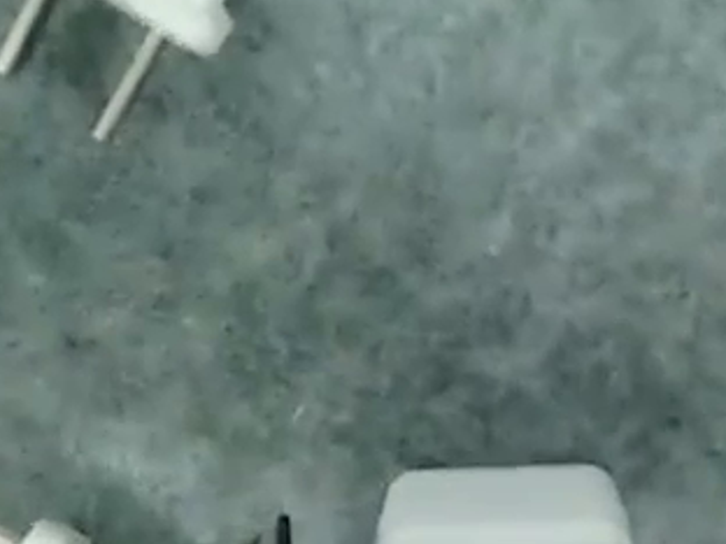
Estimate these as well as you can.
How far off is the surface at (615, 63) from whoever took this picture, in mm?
116 millimetres
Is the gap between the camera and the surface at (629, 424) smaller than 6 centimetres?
Nope
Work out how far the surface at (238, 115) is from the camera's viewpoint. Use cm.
12.0 centimetres
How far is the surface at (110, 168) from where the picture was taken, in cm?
12.3 centimetres
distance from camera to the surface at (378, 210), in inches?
4.8 inches
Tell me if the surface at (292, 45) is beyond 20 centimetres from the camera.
Nope
